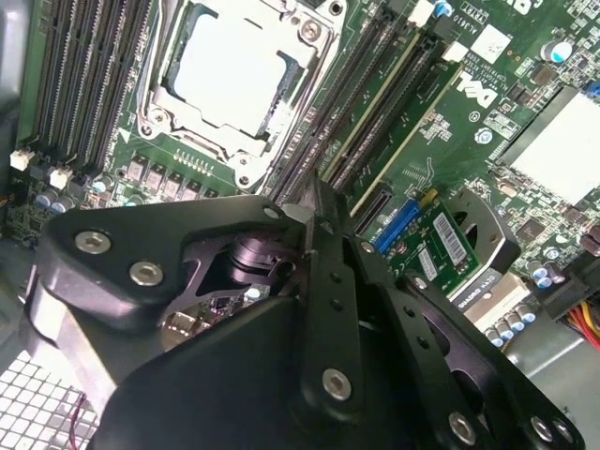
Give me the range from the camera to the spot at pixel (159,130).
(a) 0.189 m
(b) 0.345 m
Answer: a
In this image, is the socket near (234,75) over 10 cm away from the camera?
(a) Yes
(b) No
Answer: a
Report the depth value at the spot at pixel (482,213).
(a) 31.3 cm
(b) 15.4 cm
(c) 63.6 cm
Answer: b
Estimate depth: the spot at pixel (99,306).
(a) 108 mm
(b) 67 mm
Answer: b
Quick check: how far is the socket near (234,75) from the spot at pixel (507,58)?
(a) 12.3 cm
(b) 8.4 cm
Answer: a
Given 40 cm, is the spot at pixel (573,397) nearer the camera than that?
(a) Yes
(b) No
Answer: a
